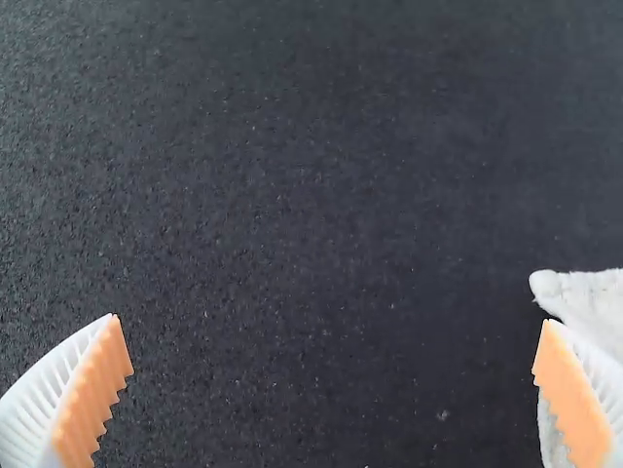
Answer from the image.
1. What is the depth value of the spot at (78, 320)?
About 18.8 centimeters.
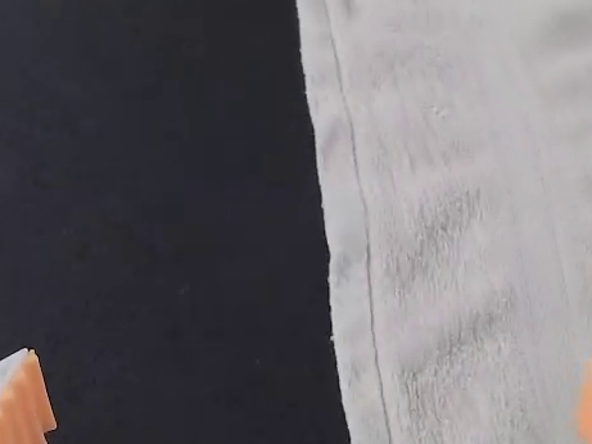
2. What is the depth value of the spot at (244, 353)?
About 23.1 centimeters.
